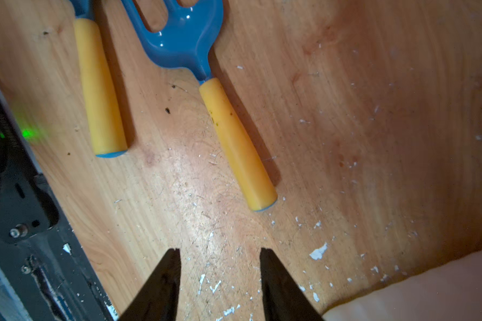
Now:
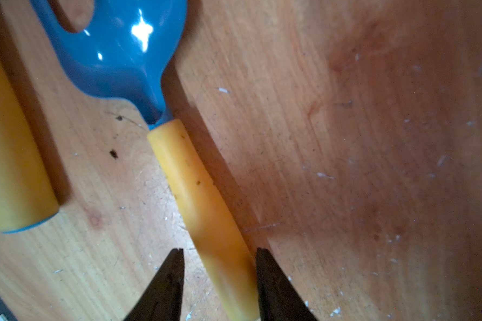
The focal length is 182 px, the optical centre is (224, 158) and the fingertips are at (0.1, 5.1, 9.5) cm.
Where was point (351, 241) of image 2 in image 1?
[324, 167]
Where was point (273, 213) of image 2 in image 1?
[271, 149]
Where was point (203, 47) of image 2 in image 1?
[228, 41]
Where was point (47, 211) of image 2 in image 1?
[122, 147]
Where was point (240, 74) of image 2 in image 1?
[250, 57]
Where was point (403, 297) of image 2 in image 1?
[363, 210]
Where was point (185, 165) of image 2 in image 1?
[223, 103]
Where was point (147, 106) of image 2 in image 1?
[198, 71]
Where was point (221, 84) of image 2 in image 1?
[239, 64]
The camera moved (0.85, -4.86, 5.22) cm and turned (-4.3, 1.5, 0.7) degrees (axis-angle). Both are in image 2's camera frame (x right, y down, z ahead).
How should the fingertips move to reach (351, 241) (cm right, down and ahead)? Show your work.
Same point in image 1: (324, 167)
Lens distortion: small
Without the rotation = (324, 167) rotated by (4.3, -1.5, -0.7) degrees = (318, 152)
Shift in y = 152 - 241 = -89 px
Pixels from centre = 152 - 158 = -6 px
Depth = (focal length · move down - pixels from centre · move ahead) / shift = (182 · (-4.86) - (-6) · 5.22) / (-89) = (-884.52 - (-31.32)) / (-89) = -853.2 / (-89) = 9.6 cm
Right of the camera ≈ 6.7 cm
Down from the camera ≈ 4.1 cm
From the fingertips = (right, down, depth) - fingertips = (6.7, 4.1, 9.6) - (0.1, 5.1, 9.5) = (6.6, -1.0, 0.1) cm
Between the fingers? no
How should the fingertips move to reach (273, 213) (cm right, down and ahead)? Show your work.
Same point in image 1: (271, 149)
Lens distortion: small
Without the rotation = (271, 149) rotated by (4.3, -1.5, -0.7) degrees = (266, 135)
Shift in y = 135 - 213 = -78 px
Pixels from centre = 135 - 158 = -23 px
Depth = (focal length · move down - pixels from centre · move ahead) / shift = (182 · (-4.86) - (-23) · 5.22) / (-78) = (-884.52 - (-120.06)) / (-78) = -764.46 / (-78) = 9.8 cm
Right of the camera ≈ 2.6 cm
Down from the camera ≈ 2.8 cm
From the fingertips = (right, down, depth) - fingertips = (2.6, 2.8, 9.8) - (0.1, 5.1, 9.5) = (2.5, -2.3, 0.3) cm
Between the fingers? no
